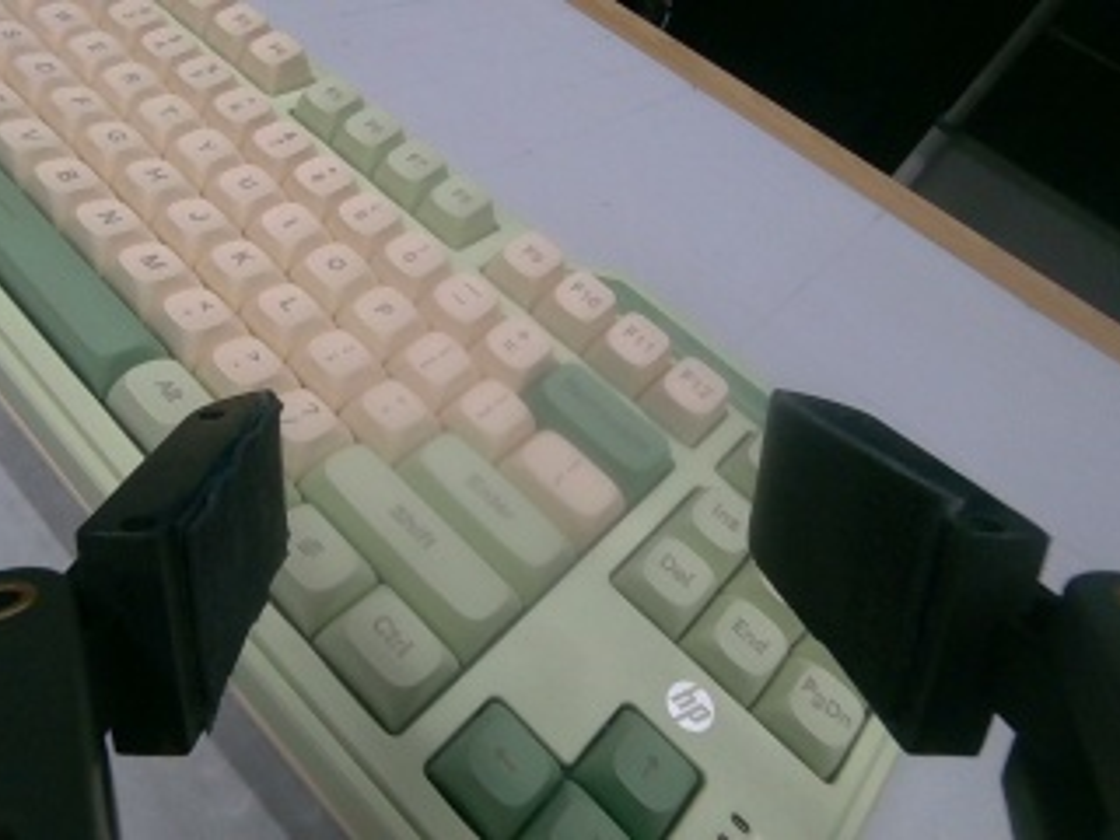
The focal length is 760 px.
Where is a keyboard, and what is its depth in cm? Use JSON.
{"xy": [180, 232], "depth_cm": 19.1}
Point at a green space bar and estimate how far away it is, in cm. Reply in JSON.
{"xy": [99, 337], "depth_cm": 16.5}
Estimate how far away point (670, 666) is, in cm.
15.6
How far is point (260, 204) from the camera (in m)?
0.205
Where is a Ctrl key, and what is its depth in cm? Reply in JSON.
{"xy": [383, 649], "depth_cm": 13.8}
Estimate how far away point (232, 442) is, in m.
0.085
